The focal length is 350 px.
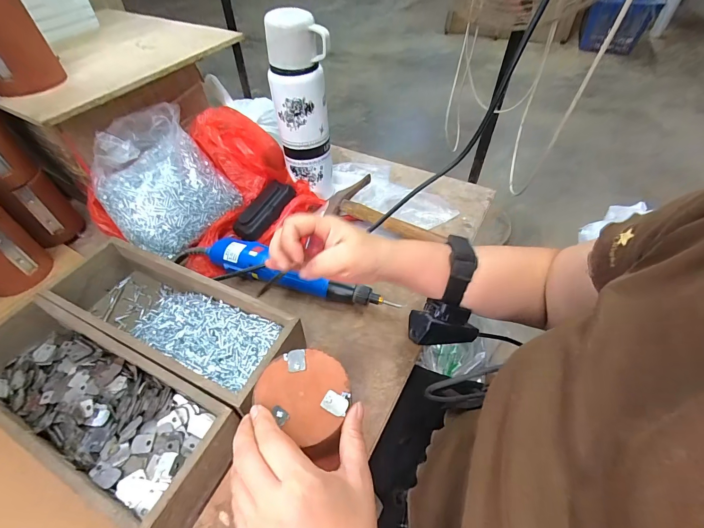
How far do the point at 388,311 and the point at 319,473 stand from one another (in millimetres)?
241

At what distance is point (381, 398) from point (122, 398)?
25.1 centimetres

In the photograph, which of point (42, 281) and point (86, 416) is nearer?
point (86, 416)

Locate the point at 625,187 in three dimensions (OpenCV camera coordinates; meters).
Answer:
(1.589, -0.445, 2.007)

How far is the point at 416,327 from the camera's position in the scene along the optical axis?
1.139ft

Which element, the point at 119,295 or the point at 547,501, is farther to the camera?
the point at 119,295

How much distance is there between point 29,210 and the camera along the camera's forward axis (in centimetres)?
46.6

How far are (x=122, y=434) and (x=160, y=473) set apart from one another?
5.4cm

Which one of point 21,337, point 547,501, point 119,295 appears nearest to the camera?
point 547,501

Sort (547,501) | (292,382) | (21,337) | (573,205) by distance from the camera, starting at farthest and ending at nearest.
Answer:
(573,205), (21,337), (292,382), (547,501)

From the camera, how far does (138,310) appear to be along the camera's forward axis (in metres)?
0.425

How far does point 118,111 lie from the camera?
47.4cm

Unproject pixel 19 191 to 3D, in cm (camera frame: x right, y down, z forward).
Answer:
(-43.0, -9.4, 44.6)

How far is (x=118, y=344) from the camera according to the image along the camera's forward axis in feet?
1.096

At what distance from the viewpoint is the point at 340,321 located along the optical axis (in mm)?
436

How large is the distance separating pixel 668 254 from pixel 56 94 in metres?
0.584

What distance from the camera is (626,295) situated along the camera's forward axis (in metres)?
0.190

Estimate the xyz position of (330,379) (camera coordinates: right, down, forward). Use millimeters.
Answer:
(-18, 95, 284)

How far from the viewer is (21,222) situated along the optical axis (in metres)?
0.458

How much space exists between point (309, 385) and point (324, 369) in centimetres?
1.8

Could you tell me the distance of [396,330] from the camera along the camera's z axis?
42.4cm

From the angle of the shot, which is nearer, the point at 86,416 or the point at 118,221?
the point at 86,416

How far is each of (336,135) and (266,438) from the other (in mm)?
2192
